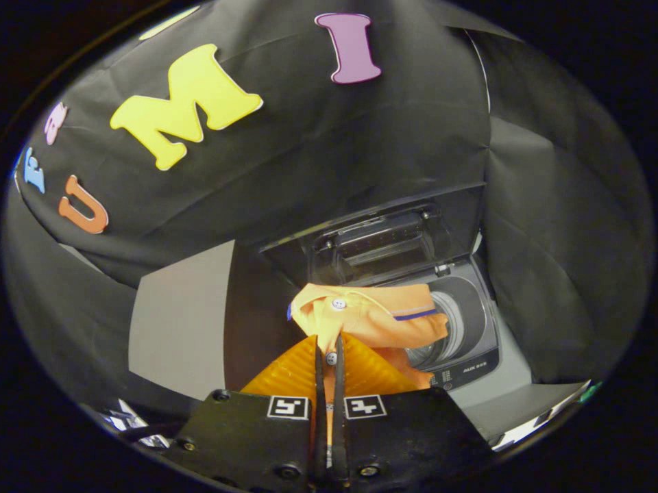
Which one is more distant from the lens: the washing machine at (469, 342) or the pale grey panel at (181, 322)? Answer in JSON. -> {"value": "washing machine"}
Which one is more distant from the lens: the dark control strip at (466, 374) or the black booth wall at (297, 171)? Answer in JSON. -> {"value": "black booth wall"}
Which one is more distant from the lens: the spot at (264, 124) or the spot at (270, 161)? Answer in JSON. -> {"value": "spot at (270, 161)"}
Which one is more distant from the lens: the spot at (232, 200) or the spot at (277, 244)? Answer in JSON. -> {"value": "spot at (232, 200)"}
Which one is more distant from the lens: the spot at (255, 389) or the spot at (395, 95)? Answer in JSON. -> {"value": "spot at (395, 95)"}
